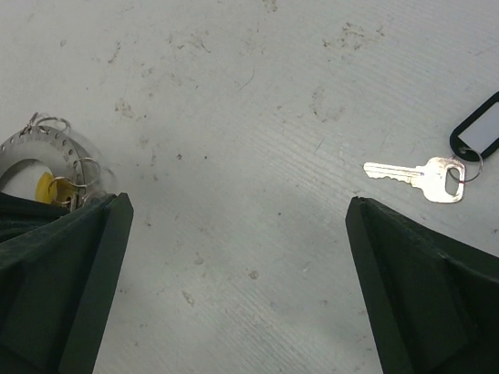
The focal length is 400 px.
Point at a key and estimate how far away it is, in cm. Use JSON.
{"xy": [427, 176], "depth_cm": 21.6}
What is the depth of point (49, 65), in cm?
34.2
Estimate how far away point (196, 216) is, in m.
0.257
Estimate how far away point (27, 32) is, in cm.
36.4
